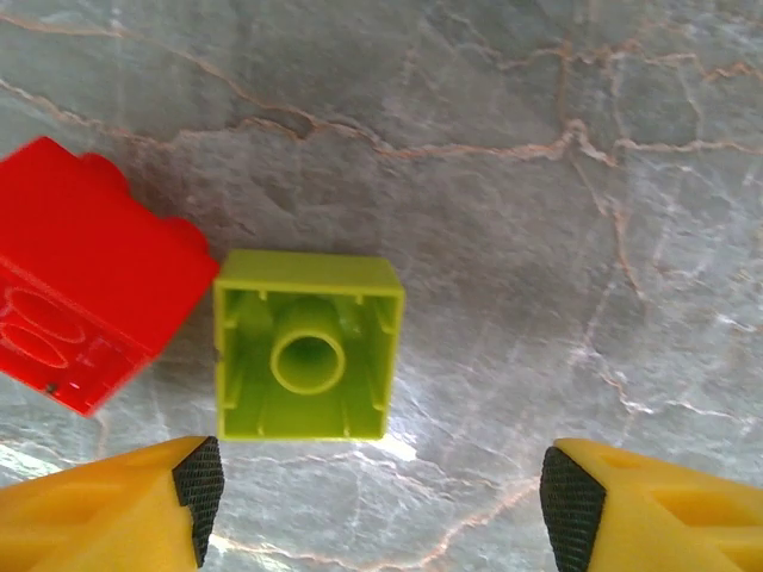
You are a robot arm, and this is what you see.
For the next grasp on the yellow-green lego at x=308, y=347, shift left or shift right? Left.
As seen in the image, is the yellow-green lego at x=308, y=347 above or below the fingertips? Above.
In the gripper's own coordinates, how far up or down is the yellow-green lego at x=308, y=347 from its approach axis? Up by 0.022 metres.
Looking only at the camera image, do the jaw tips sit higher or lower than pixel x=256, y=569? Higher.
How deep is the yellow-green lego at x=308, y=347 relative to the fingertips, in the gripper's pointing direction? Roughly 0.007 metres.
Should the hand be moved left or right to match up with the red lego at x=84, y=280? Left.
